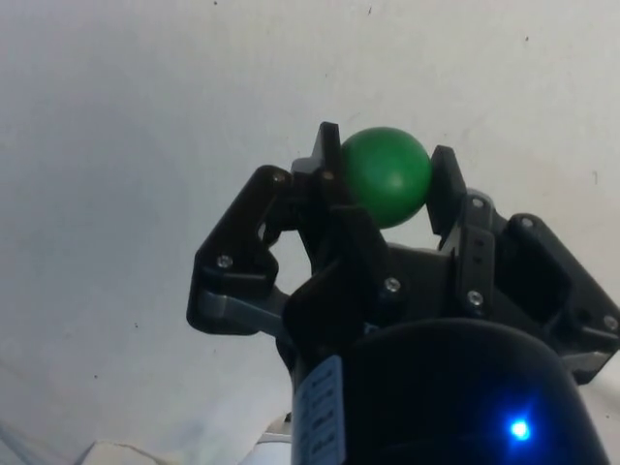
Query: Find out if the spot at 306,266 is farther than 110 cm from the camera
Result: No.
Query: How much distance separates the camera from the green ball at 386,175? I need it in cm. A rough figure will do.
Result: ~20 cm.
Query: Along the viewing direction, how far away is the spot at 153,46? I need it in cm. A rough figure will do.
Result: ~45 cm.
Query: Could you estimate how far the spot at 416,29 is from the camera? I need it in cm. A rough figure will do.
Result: ~45 cm.
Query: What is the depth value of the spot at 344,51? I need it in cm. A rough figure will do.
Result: ~46 cm.
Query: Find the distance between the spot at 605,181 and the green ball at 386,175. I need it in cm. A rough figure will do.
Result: ~41 cm.
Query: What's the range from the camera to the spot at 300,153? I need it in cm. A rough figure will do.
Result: ~50 cm.
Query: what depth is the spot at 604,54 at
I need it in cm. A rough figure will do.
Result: ~47 cm.
